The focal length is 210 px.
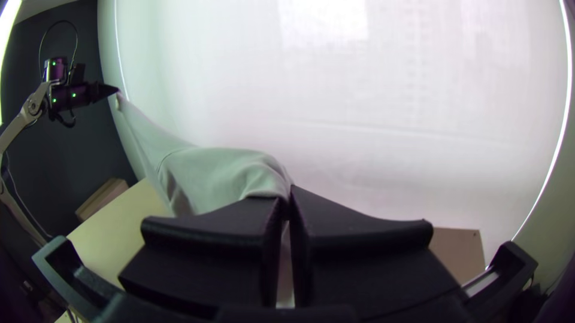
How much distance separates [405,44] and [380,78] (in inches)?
3.61

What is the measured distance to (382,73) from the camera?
36.8 cm

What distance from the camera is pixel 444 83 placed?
0.31m

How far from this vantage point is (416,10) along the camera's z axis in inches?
10.96

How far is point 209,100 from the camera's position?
615 mm

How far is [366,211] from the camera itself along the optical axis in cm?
51.1

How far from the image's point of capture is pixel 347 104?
43.1 centimetres

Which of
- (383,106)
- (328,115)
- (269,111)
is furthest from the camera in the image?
(269,111)

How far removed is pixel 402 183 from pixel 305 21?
0.44 meters

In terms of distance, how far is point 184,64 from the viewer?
0.61 meters

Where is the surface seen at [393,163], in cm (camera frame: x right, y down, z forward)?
(24.8, 6.3, 43.1)

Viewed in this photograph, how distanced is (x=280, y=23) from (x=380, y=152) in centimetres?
37.2

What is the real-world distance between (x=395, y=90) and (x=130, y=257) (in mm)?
775

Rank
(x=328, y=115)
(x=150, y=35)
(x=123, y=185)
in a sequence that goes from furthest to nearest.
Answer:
1. (x=123, y=185)
2. (x=150, y=35)
3. (x=328, y=115)

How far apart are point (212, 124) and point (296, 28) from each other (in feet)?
1.36

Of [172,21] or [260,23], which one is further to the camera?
[172,21]

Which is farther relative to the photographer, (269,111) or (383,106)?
(269,111)

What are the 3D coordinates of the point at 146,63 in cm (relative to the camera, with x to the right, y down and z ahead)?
(-62.3, -32.8, 71.9)

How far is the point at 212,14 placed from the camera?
480mm

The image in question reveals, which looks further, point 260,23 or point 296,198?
point 260,23

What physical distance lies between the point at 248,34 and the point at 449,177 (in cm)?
60.7

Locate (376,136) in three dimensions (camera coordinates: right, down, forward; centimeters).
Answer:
(19.9, -0.1, 42.7)

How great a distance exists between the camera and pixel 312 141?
50.8 centimetres
